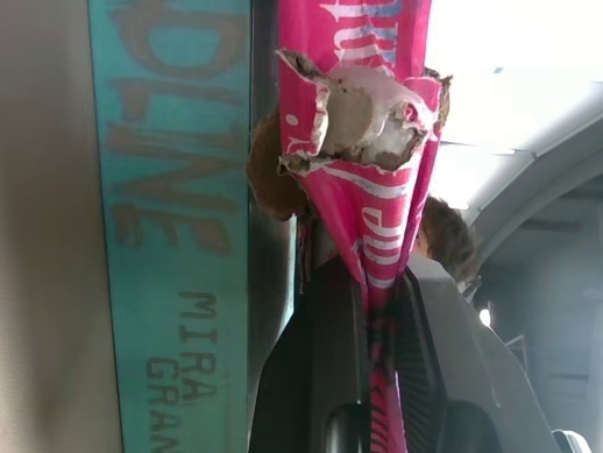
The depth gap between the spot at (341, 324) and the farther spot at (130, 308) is 1.2 inches.
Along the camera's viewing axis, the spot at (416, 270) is 3.0 inches out.
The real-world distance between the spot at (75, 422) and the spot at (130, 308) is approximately 0.9 inches.
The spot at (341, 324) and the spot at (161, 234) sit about 1.8 inches from each other.
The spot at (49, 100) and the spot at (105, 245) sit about 1.2 inches from each other.
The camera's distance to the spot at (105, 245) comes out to 3.7 inches.
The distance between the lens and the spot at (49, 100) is 3.1 inches.
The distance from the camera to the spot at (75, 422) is 3.5 inches.
